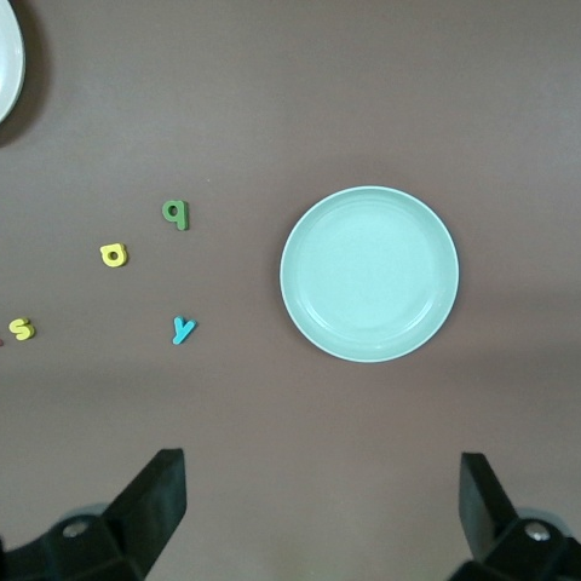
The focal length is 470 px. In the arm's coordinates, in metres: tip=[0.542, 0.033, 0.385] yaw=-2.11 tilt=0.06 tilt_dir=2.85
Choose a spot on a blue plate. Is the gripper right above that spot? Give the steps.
Blue plate: at (369, 271)
Where the gripper would land: (339, 285)
Error right in the image ~ 0.035 m
Error up in the image ~ 0.015 m
Image right, in the arm's axes = (cos(yaw), sin(yaw)) = (cos(-2.11), sin(-2.11)) = (-0.513, -0.858)
Image up, in the arm's axes = (-sin(yaw), cos(yaw)) = (0.858, -0.513)
Move = error right * image right + error up * image up = 0.035 * (-0.513, -0.858) + 0.015 * (0.858, -0.513) = (-0.005, -0.038) m
Target = tip + move = (0.542, 0.033) + (-0.005, -0.038) = (0.537, -0.005) m
Distance to move = sqrt((-0.005)**2 + (-0.038)**2) = 0.038 m
Lined up (within 0.02 m)? 0.038 >= 0.02, so no
